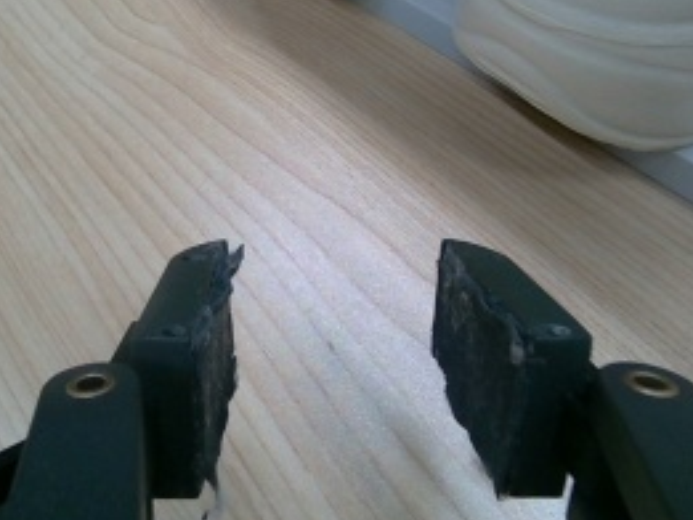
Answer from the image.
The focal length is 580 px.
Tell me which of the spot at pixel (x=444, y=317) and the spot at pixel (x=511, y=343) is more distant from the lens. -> The spot at pixel (x=444, y=317).
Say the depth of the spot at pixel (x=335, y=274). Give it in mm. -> 164 mm.
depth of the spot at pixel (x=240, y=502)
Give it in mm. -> 135 mm.
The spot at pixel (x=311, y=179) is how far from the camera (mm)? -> 181 mm.
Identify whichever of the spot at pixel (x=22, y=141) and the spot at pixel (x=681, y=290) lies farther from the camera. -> The spot at pixel (x=22, y=141).
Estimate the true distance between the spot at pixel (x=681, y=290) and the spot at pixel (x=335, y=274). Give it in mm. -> 89 mm.
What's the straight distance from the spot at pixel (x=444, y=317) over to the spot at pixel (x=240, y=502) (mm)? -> 71 mm.
